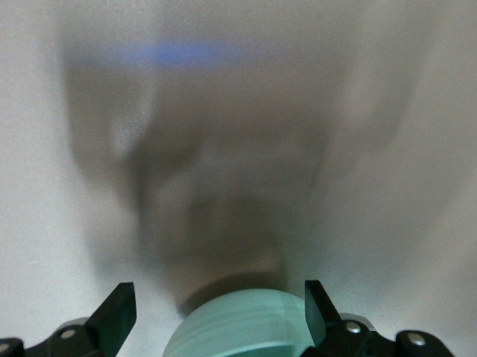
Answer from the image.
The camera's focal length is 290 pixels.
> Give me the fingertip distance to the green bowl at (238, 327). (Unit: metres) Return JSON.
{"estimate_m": 0.025}
